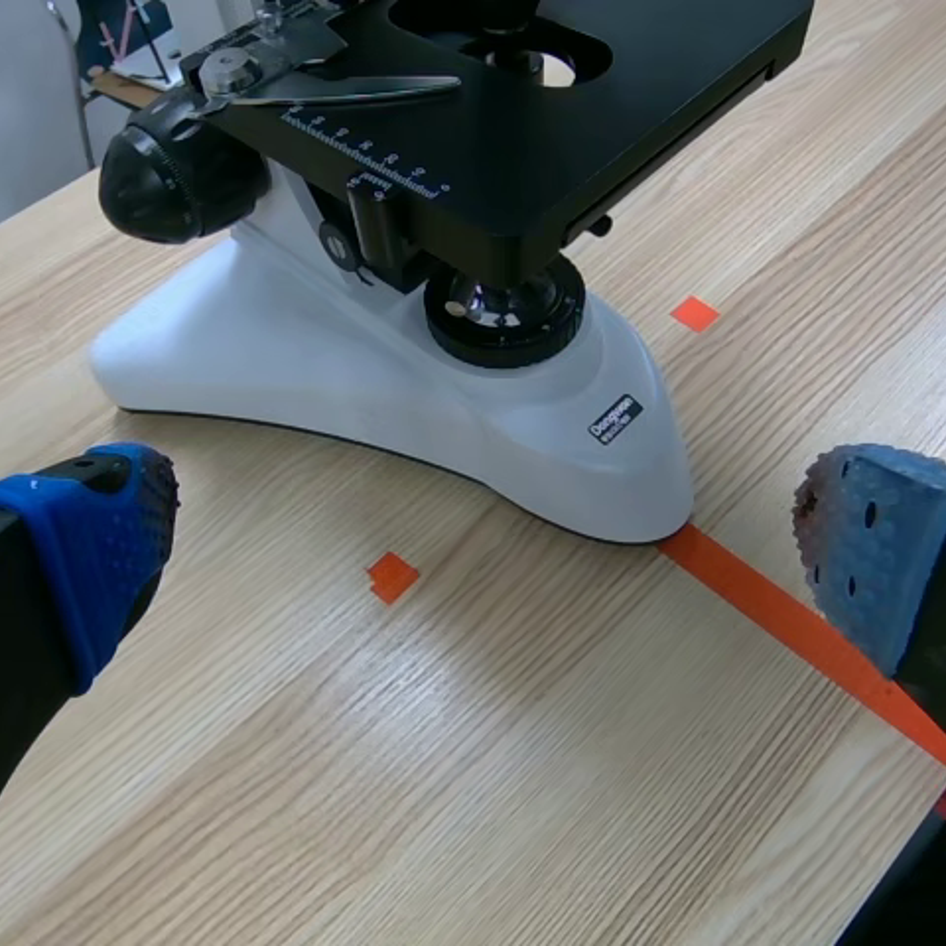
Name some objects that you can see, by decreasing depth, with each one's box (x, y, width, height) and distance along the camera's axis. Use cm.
1. orange tape: [672, 296, 47, 37], 40.4 cm
2. orange tape: [367, 552, 53, 53], 33.8 cm
3. white and black microscope: [93, 0, 721, 544], 19.4 cm

